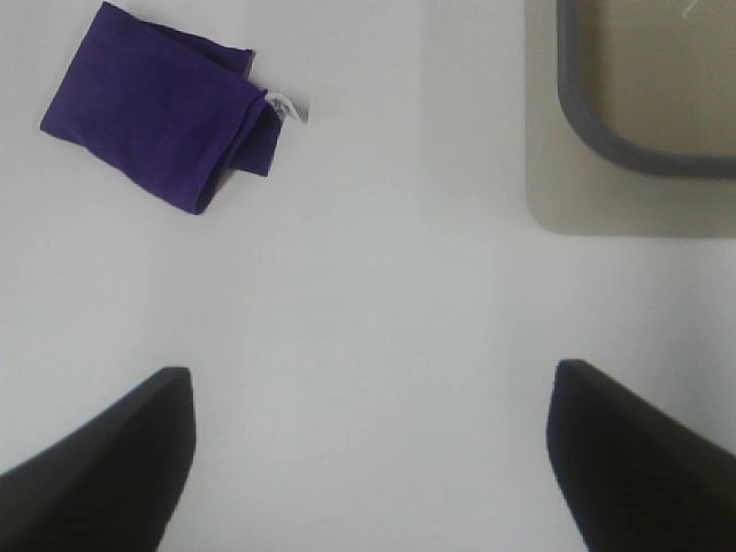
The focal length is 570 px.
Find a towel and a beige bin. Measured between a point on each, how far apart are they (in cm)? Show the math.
Towel: at (155, 110), depth: about 49.4 cm
Beige bin: at (598, 213), depth: about 37.1 cm
Gap across the image: about 34.3 cm
Depth gap = 49.4 - 37.1 = 12.3 cm
Total distance = sqrt(gap across the image^2 + depth gap^2) = sqrt(34.3^2 + 12.3^2) = 36.4 cm
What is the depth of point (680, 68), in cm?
47.7
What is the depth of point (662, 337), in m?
0.440
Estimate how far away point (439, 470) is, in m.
0.439
